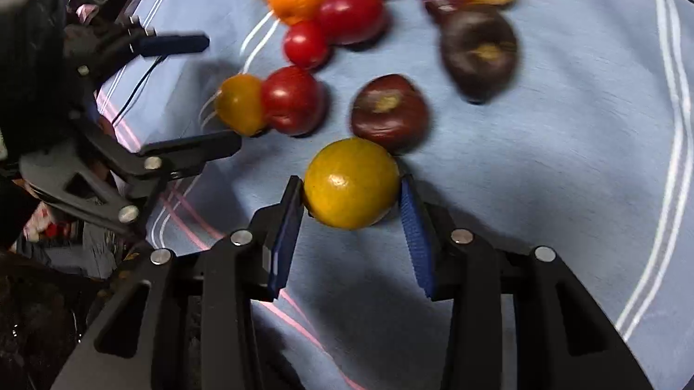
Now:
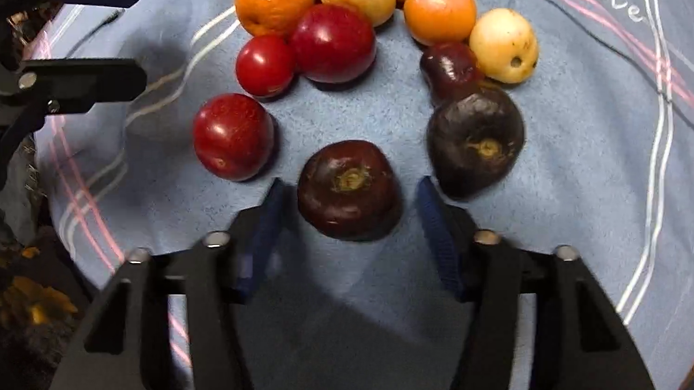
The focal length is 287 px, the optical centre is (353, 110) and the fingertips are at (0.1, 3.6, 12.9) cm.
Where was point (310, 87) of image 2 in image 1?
[343, 53]
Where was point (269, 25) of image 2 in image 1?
[299, 14]
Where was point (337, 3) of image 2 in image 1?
out of view
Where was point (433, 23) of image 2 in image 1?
out of view
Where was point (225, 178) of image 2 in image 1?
[292, 134]
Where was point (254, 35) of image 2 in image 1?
[290, 25]
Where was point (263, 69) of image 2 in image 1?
[304, 46]
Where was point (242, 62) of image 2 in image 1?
[286, 45]
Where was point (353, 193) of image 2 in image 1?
[392, 111]
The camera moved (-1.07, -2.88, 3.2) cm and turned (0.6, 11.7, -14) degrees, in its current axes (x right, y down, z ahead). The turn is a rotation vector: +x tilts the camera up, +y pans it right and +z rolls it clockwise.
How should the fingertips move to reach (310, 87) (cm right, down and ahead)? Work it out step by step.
Match in image 1: (343, 53)
Lens distortion: small
With the camera's turn undone = (343, 53) rotated by (-0.6, -11.7, 14) degrees = (298, 47)
Parallax in y = 47 − 87 = -40 px
Pixels from centre = 47 − 110 = -63 px
Depth = (focal length × move down − pixels from centre × move ahead) / parallax = (287 × (-2.88) − (-63) × 3.2) / (-40) = (-826.56 − (-201.6)) / (-40) = -624.96 / (-40) = 15.6 cm
Right of the camera = (x − centre x) × depth / focal length = (310 − 353) × 15.6 / 287 = -2.3 cm
Down from the camera = (y − centre y) × depth / focal length = (87 − 110) × 15.6 / 287 = -1.3 cm
Offset = (right, down, depth) − fingertips = (-2.3, -1.3, 15.6) − (0.1, 3.6, 12.9) = (-2.4, -4.9, 2.7) cm
Between the fingers? no
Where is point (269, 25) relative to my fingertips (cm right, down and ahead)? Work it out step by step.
Match in image 1: (299, 14)
Lens distortion: too large to triangulate
Estimated depth ≈ 13.9 cm
Right of the camera ≈ -4.3 cm
Down from the camera ≈ -4.4 cm
Offset = (right, down, depth) − fingertips = (-4.3, -4.4, 13.9) − (0.1, 3.6, 12.9) = (-4.4, -8.0, 1.0) cm
Between the fingers? no
